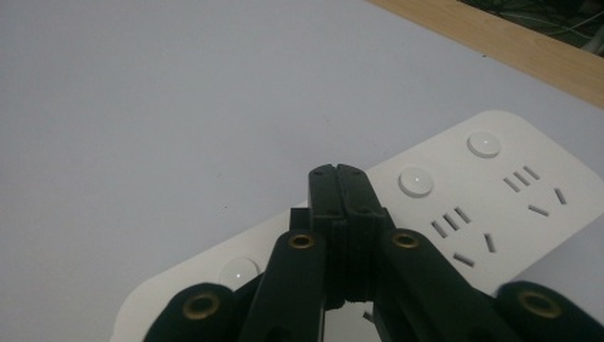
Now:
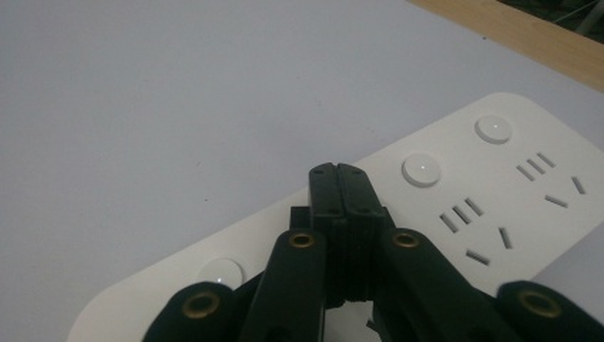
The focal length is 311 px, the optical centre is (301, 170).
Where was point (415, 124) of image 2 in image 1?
[416, 138]
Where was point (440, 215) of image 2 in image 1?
[432, 222]
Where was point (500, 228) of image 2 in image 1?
[486, 234]
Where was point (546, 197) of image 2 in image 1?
[529, 206]
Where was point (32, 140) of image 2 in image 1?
[75, 154]
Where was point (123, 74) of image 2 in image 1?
[151, 95]
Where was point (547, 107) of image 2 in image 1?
[543, 121]
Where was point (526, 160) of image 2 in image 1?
[513, 173]
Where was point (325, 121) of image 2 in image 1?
[333, 136]
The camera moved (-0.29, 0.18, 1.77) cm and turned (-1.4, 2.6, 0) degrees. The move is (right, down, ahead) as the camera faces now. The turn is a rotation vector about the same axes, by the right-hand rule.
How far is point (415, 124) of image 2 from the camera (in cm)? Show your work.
In image 1: (416, 138)
Lens distortion: small
With the camera's turn undone = (416, 138) rotated by (1.4, -2.6, 0) degrees = (401, 131)
Shift in x = 401 - 415 = -14 px
Pixels from centre = 401 - 301 = 100 px
Depth = (focal length * move right - pixels from centre * move ahead) / shift = (311 * (-0.29) - 100 * 1.77) / (-14) = (-90.19 - 177) / (-14) = -267.19 / (-14) = 19.1 cm
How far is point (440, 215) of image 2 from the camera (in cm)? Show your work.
In image 1: (432, 222)
Lens distortion: small
With the camera's turn undone = (432, 222) rotated by (1.4, -2.6, 0) degrees = (415, 213)
Shift in x = 415 - 440 = -25 px
Pixels from centre = 415 - 301 = 114 px
Depth = (focal length * move right - pixels from centre * move ahead) / shift = (311 * (-0.29) - 114 * 1.77) / (-25) = (-90.19 - 201.78) / (-25) = -291.97 / (-25) = 11.7 cm
